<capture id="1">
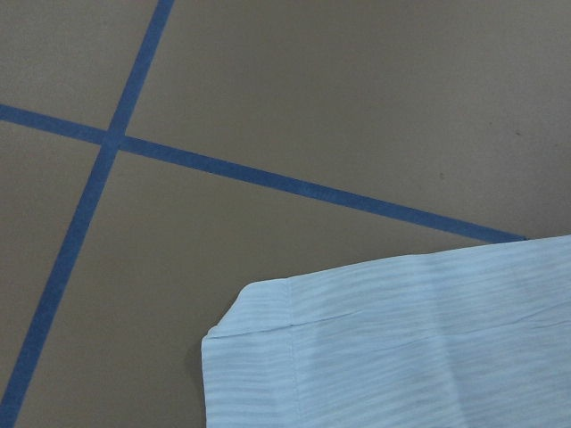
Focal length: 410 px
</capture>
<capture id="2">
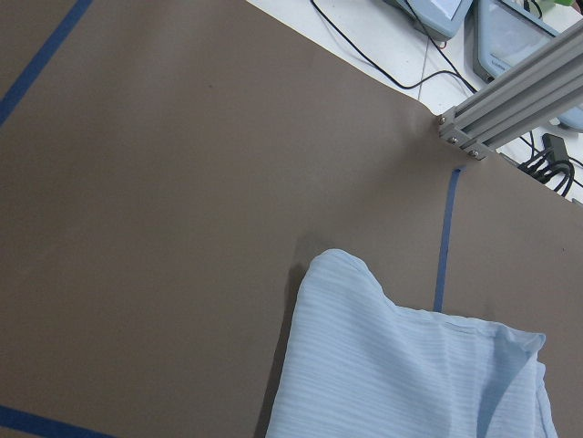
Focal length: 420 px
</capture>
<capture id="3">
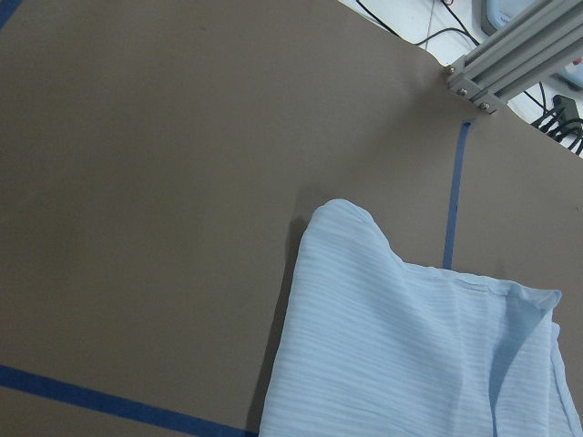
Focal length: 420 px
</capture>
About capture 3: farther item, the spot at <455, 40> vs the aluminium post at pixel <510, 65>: the spot at <455, 40>
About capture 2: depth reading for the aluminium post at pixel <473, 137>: 47 cm
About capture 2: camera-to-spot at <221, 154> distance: 36 cm
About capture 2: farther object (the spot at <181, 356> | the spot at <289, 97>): the spot at <289, 97>
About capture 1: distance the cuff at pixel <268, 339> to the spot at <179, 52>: 19 cm
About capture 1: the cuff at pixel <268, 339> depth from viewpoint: 22 cm
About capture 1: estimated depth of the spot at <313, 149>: 26 cm
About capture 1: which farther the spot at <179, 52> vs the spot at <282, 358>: the spot at <179, 52>
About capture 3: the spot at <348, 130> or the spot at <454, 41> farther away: the spot at <454, 41>
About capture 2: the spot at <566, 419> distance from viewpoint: 43 cm
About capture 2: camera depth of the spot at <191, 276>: 32 cm
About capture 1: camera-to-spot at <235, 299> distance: 23 cm
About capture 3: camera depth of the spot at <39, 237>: 26 cm
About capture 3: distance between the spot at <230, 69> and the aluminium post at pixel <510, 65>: 27 cm
